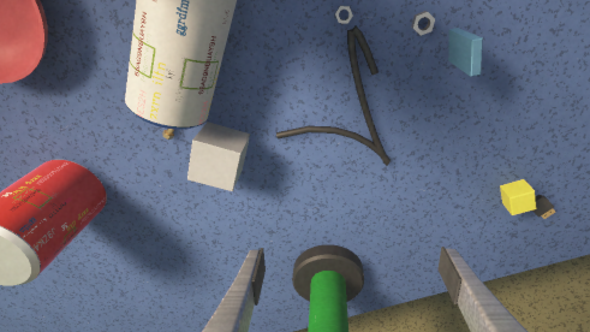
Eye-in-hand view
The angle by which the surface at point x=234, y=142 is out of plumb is 0°.
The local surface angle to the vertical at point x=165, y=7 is 85°.
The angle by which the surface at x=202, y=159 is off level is 0°.
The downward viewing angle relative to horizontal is 60°.
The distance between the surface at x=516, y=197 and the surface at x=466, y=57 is 16.9 centimeters.
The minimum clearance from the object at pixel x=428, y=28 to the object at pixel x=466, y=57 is 1.6 centimeters.
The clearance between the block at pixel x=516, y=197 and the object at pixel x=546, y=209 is 0.8 centimeters.
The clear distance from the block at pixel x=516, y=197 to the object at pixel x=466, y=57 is 15.1 centimeters.
